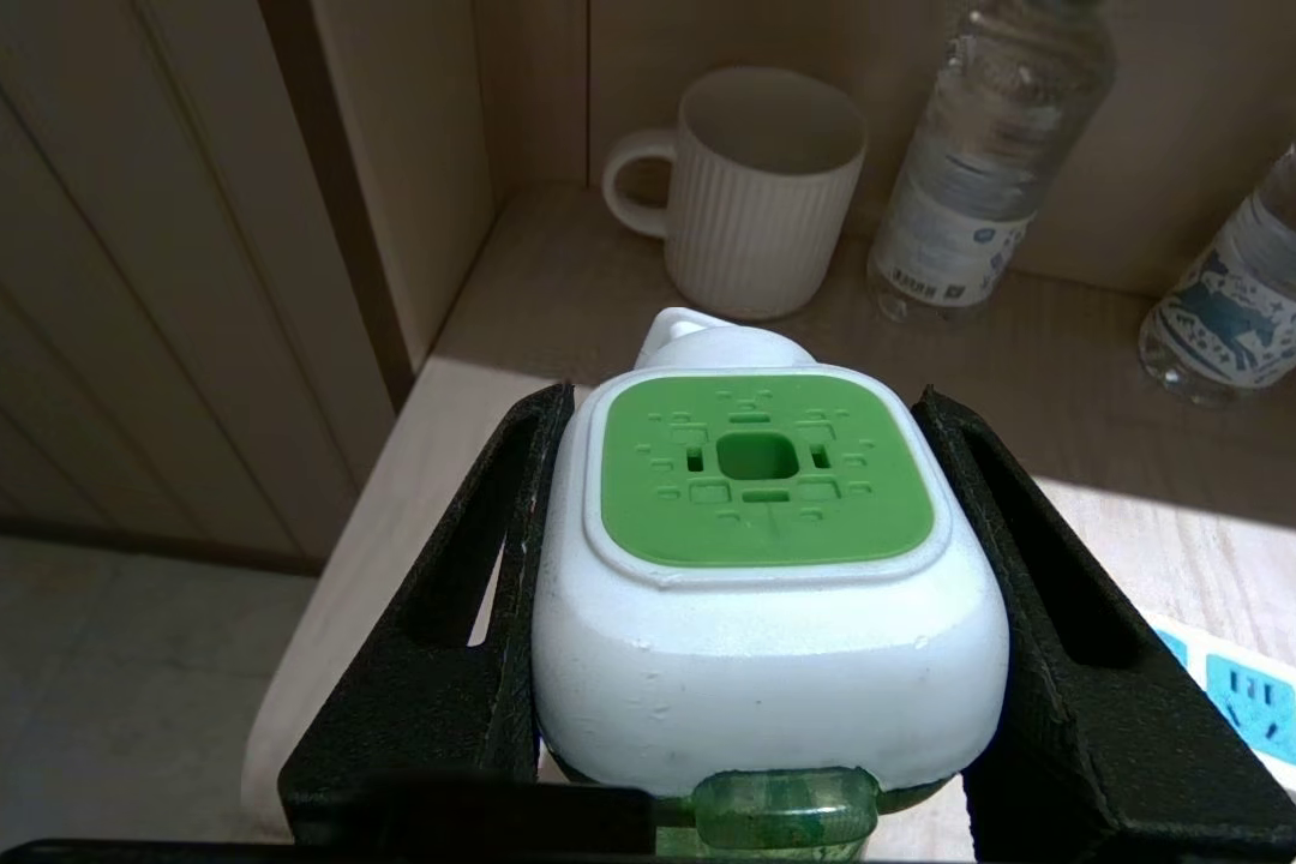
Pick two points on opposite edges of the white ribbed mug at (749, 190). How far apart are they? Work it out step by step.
Physical size ≈ 11.4 cm
Edges: (613, 145), (842, 221)
Size in pixels = √((842 - 613)² + (221 - 145)²) = 241 px
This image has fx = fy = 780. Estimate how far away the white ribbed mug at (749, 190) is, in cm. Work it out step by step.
Distance = focal length · physical size / size in pixels = 780 · 11.4 / 241 = 36.9 cm
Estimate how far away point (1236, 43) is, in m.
0.342
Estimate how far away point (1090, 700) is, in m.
0.077
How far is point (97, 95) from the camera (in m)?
0.478
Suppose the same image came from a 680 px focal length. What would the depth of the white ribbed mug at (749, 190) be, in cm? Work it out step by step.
Distance = focal length · physical size / size in pixels = 680 · 11.4 / 241 = 32.2 cm
